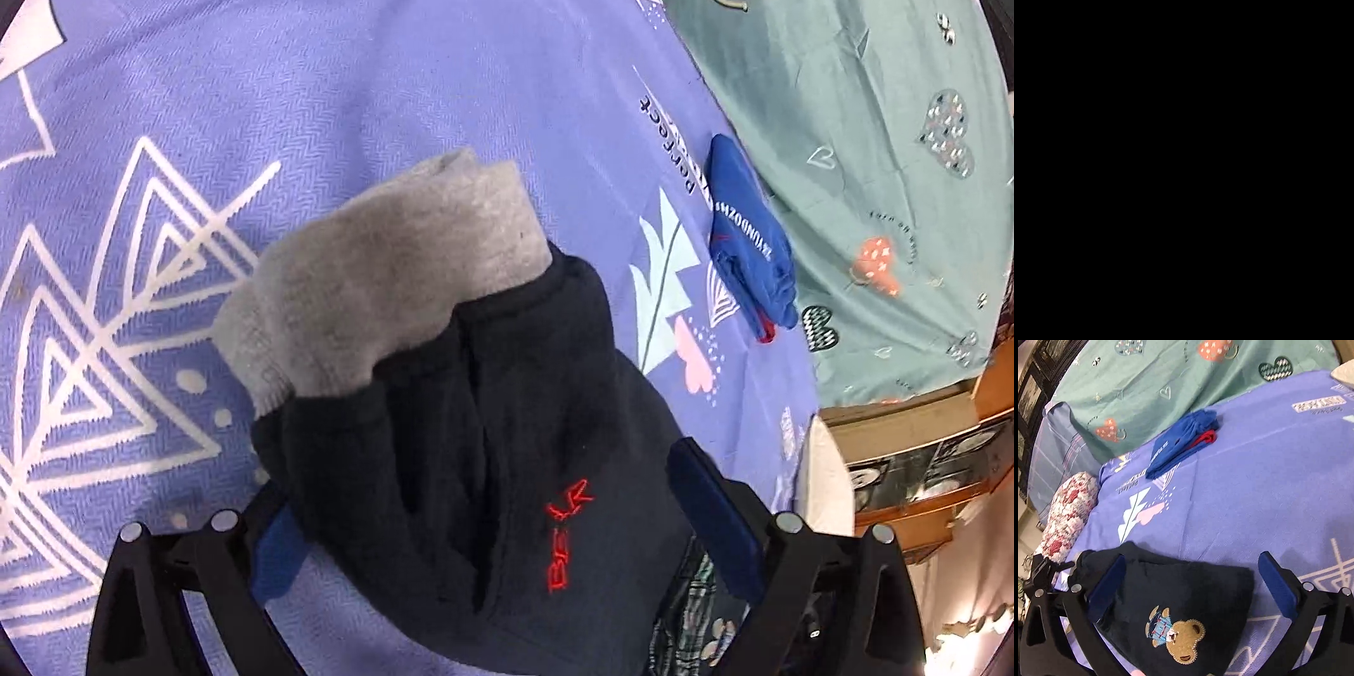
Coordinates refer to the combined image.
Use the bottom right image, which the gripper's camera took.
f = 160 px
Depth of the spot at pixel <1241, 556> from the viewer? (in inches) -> That's 6.7 inches.
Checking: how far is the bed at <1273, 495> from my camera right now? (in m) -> That's 0.194 metres.
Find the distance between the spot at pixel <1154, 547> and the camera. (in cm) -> 27.6 centimetres.
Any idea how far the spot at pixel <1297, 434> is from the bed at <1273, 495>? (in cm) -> The distance is about 16.0 centimetres.
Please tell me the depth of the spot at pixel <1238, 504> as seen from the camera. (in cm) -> Approximately 22.4 centimetres.
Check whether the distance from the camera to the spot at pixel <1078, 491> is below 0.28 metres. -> No.
